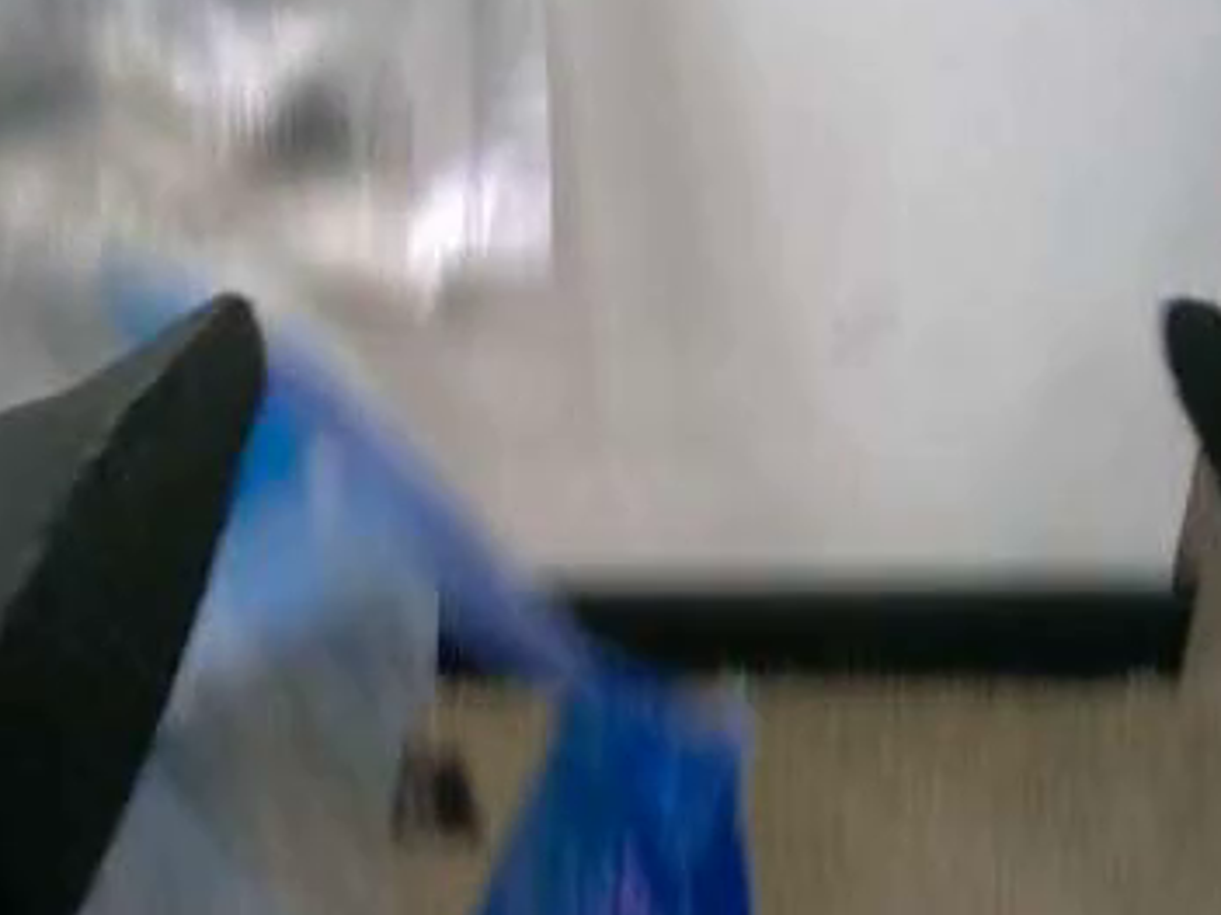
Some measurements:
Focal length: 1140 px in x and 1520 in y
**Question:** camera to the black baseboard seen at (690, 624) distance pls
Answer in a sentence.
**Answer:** Judging by eye, the black baseboard seen at (690, 624) is 569 mm from the camera.

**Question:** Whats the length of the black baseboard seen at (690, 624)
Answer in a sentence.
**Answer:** At full length, the black baseboard seen at (690, 624) measures close to 310 mm.

